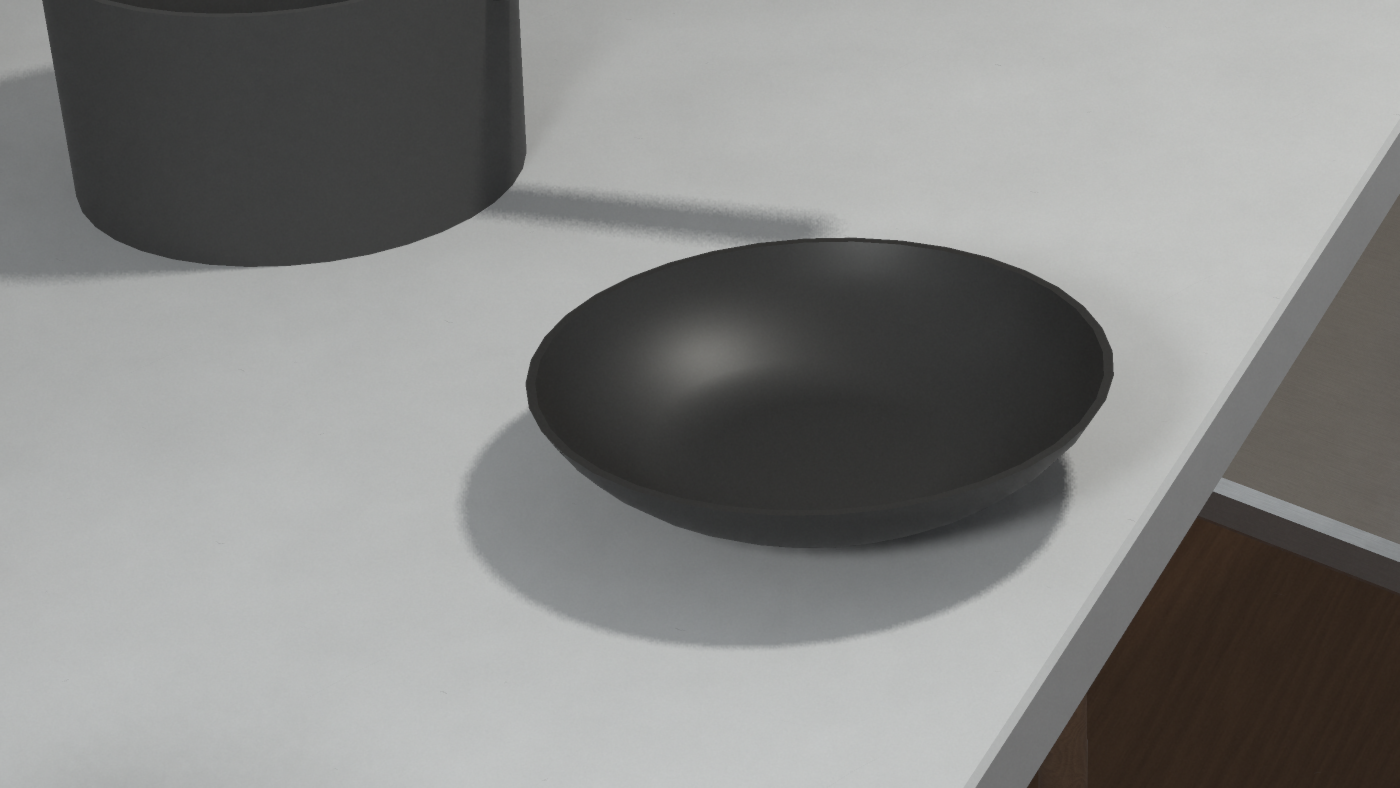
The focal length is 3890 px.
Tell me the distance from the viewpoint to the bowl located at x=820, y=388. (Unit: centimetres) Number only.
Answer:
124
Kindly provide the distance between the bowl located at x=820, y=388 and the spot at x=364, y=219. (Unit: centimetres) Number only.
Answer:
20
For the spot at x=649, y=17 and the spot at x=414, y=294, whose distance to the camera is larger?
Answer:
spot at x=649, y=17
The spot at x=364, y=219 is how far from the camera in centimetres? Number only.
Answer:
135
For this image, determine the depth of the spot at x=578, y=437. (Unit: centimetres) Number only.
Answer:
119
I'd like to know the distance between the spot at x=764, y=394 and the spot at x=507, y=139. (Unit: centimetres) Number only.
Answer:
19
